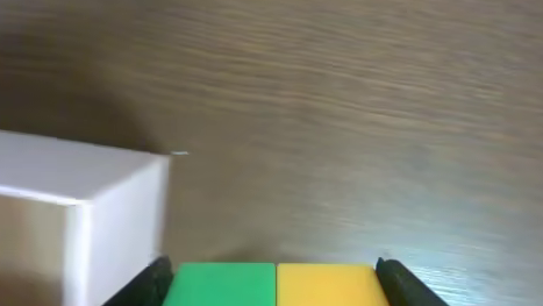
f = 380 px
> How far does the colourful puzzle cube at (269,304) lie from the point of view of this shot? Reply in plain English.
Roughly 7.6 cm from the viewpoint.
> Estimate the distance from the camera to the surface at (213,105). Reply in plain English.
Roughly 24.5 cm from the viewpoint.
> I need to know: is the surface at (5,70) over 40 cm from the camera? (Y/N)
N
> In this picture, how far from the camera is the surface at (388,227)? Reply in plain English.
Roughly 25.3 cm from the viewpoint.
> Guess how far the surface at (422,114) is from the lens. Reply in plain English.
The depth is 23.9 cm.
